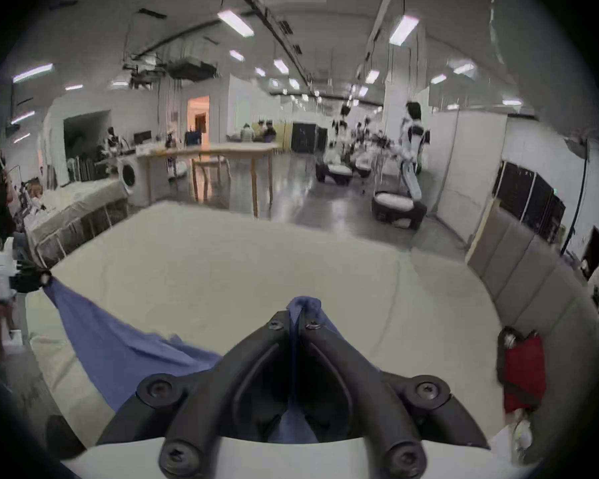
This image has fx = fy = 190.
The spot at [447, 191] appears at a camera distance of eight feet.
Measured in 3D, the distance from the spot at [447, 191] to the spot at [427, 194] is two feet.
The camera sees the spot at [194, 179] at a depth of nine feet.
Relative to the camera, the spot at [427, 194] sits at a depth of nine feet.
In this photo, of the spot at [445, 191] and the spot at [428, 168], the more distant one is the spot at [428, 168].
